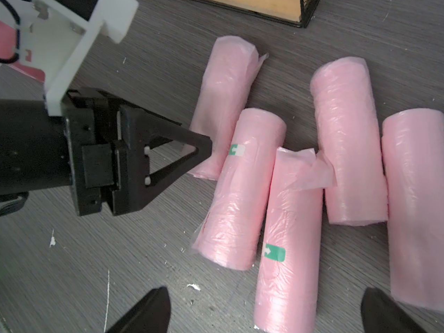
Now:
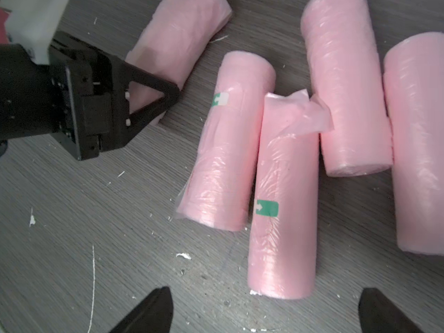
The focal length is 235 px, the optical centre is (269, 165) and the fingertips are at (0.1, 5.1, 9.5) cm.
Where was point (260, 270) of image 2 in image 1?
[266, 310]
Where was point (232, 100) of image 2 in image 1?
[247, 152]
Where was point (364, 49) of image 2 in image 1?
[365, 116]
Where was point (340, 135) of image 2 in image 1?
[342, 192]
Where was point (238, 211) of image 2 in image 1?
[248, 252]
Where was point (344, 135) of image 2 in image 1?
[345, 192]
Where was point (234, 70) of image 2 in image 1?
[250, 125]
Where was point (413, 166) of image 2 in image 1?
[405, 225]
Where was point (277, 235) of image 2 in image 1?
[283, 279]
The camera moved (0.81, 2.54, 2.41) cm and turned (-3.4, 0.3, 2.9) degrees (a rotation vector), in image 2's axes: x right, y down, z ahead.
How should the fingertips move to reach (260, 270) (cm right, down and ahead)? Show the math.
In image 1: (266, 310)
Lens distortion: small, but non-square pixels can throw off triangulation
Depth by eye ≈ 16.2 cm
Right of the camera ≈ -0.6 cm
Down from the camera ≈ 6.8 cm
From the fingertips = (right, down, depth) − fingertips = (-0.6, 6.8, 16.2) − (0.1, 5.1, 9.5) = (-0.7, 1.7, 6.7) cm
Between the fingers? no
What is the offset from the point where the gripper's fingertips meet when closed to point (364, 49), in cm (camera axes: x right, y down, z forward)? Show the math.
In image 1: (365, 116)
Lens distortion: small, but non-square pixels can throw off triangulation
Depth by eye ≈ 17.5 cm
Right of the camera ≈ 7.1 cm
Down from the camera ≈ -8.1 cm
From the fingertips = (right, down, depth) − fingertips = (7.1, -8.1, 17.5) − (0.1, 5.1, 9.5) = (7.0, -13.2, 8.0) cm
Between the fingers? no
